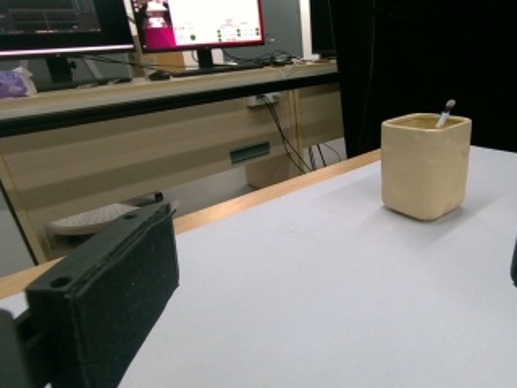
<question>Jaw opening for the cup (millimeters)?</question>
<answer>97 mm</answer>
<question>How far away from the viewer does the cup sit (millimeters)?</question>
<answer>375 mm</answer>
